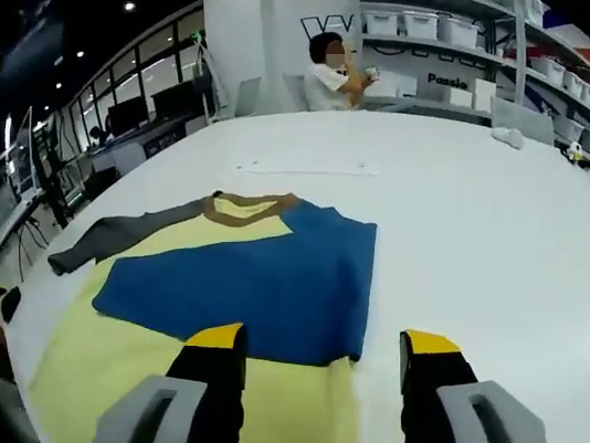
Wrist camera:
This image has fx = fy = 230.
Of point (x=378, y=190) and the blue sleeve at (x=260, y=285), which is a longer way from the camera? Reply in plain English.
Point (x=378, y=190), I'd say.

Between point (x=433, y=122) and point (x=386, y=33), which is at greater depth? Reply in plain English.
It would be point (x=386, y=33).

Is point (x=143, y=176) more in the foreground than point (x=443, y=301)? Answer yes or no.
No.

how far away is point (x=251, y=322) from the camera in this shot
No need to be exact. Reply in plain English.
The depth is 16 centimeters.

Along the viewing direction, how far away is point (x=192, y=219)? No need to be exact. Reply in plain English.
30 centimeters.

what's the real distance the blue sleeve at (x=260, y=285) to point (x=251, y=322)
No need to be exact. Reply in plain English.
roughly 4 centimeters

